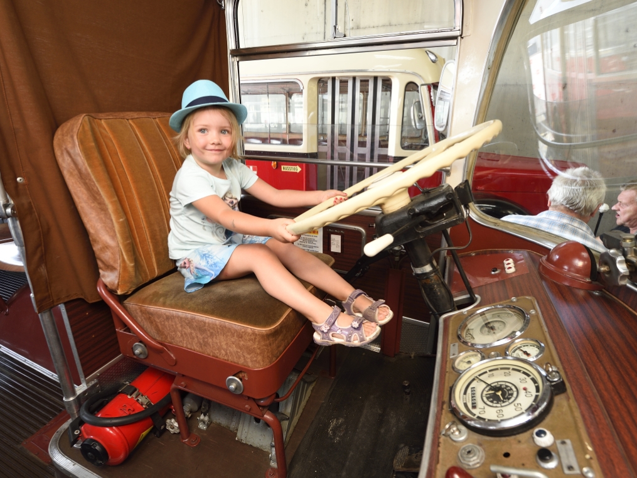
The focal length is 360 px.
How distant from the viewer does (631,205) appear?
1056mm

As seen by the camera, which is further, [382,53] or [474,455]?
[382,53]

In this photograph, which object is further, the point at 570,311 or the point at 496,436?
the point at 570,311

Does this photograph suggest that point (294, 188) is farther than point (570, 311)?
Yes

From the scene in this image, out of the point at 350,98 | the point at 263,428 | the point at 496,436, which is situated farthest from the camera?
the point at 350,98

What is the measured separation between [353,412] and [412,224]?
1.03m

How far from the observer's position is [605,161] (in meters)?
1.21

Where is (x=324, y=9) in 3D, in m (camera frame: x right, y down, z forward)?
(0.08, -2.93, 4.55)

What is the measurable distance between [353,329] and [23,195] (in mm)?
1135

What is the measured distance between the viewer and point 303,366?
1765 millimetres

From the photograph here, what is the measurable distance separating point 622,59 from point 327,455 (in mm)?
1672

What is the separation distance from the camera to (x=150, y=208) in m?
1.39

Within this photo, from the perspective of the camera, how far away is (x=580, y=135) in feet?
4.32

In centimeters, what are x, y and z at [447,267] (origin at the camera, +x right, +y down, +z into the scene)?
(58, 13, 159)

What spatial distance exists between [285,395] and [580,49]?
159cm

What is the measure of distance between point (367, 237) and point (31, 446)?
1719mm

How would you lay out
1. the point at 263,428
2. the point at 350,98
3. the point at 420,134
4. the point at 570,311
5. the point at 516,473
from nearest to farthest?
the point at 516,473 < the point at 570,311 < the point at 263,428 < the point at 420,134 < the point at 350,98

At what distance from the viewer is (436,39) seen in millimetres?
1424

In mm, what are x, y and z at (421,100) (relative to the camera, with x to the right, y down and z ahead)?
(677, -909, 2342)

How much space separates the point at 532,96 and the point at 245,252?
137 cm

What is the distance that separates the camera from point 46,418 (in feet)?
5.22

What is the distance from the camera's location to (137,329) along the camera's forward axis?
1249 mm

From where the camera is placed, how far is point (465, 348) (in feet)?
2.78
